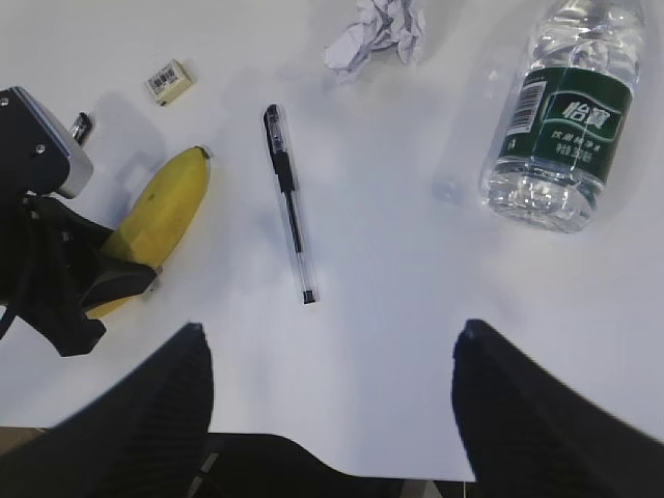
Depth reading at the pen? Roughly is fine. 0.37 m
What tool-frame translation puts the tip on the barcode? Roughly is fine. 0.12 m left, 0.01 m up, 0.32 m forward
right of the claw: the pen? no
